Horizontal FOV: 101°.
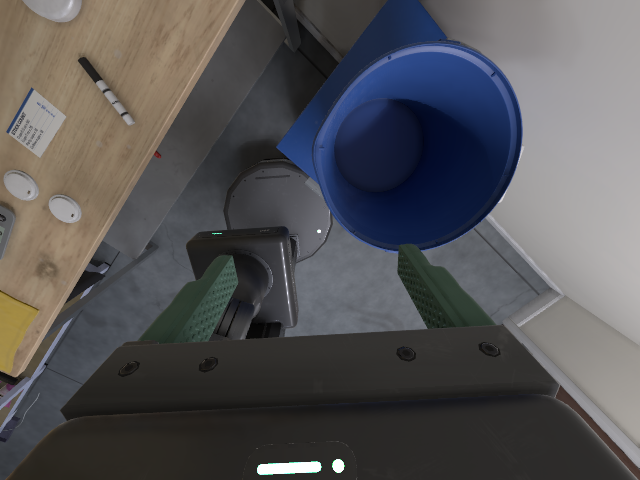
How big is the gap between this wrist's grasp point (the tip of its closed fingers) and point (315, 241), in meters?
1.222

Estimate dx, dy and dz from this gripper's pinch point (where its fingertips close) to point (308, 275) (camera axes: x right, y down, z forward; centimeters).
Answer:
(-7.4, 22.1, 159.3)

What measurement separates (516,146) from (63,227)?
0.984 metres

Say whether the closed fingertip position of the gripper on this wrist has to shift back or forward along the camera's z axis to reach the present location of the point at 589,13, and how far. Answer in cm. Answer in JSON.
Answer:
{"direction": "forward", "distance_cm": 14.2}

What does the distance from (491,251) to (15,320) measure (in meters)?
2.214

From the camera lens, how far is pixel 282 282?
2.315 ft

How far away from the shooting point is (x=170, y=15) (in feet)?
1.665

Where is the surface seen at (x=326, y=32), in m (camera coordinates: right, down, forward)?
(0.027, -0.866, 1.101)

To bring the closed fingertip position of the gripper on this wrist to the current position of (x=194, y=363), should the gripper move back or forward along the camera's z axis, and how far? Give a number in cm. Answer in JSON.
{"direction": "back", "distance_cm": 9.5}

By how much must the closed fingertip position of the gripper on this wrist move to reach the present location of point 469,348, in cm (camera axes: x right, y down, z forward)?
(4.0, 1.3, -9.6)

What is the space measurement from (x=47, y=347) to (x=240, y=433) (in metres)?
2.654

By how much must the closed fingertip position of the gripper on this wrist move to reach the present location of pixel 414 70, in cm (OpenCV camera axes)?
(14.2, -26.6, 22.7)

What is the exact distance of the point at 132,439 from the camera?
0.051 metres

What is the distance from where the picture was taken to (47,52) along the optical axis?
52.9cm

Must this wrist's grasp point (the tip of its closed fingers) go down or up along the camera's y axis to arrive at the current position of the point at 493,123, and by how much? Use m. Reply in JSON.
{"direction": "up", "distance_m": 0.185}

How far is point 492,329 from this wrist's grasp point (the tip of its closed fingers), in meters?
0.104

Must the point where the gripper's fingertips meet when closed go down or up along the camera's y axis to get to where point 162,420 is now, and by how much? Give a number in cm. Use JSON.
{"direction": "down", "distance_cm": 2.2}

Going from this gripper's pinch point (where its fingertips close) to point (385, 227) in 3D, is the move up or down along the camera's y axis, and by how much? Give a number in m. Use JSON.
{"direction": "up", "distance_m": 0.038}

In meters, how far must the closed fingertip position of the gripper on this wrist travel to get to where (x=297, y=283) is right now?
1.647

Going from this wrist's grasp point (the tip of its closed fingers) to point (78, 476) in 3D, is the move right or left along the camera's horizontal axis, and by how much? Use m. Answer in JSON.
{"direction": "left", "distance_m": 0.040}
